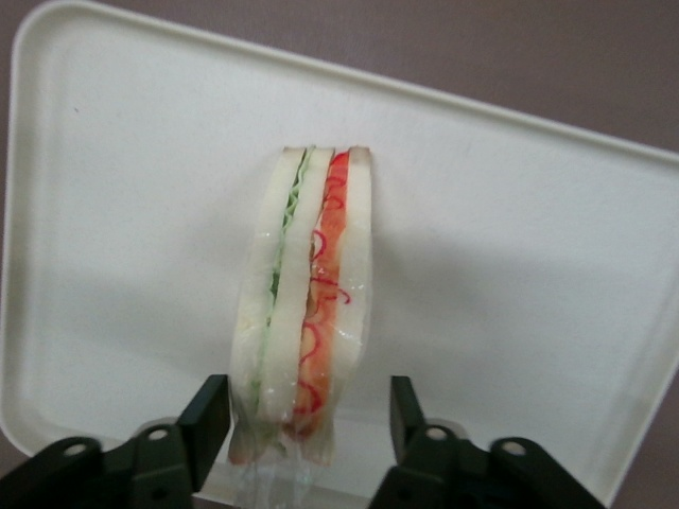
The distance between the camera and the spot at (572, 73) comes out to 20.5 cm.
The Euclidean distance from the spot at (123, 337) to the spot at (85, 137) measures 11.6 cm.
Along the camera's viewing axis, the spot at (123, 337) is 24.6 cm out.
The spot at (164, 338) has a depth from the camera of 24.5 cm.
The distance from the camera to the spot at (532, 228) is 22.2 cm.
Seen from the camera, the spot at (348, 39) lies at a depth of 20.6 cm.
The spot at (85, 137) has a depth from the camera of 22.0 cm.
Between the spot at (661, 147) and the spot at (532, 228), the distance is 7.5 cm.
